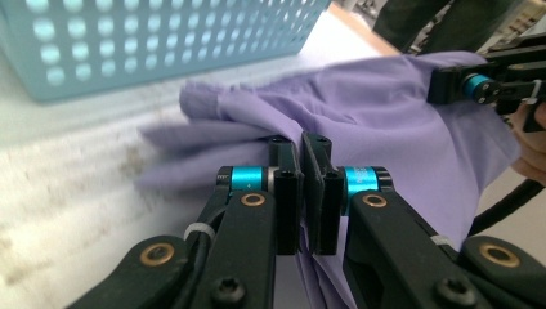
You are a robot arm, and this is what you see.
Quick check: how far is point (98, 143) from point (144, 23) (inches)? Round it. I get 3 inches.
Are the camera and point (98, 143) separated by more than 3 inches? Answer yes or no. yes
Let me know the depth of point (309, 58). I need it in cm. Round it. Somewhere near 35 centimeters.
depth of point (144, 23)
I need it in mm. 181 millimeters, roughly.
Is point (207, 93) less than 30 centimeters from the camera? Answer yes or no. yes
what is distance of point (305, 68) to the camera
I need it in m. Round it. 0.33 meters, roughly.
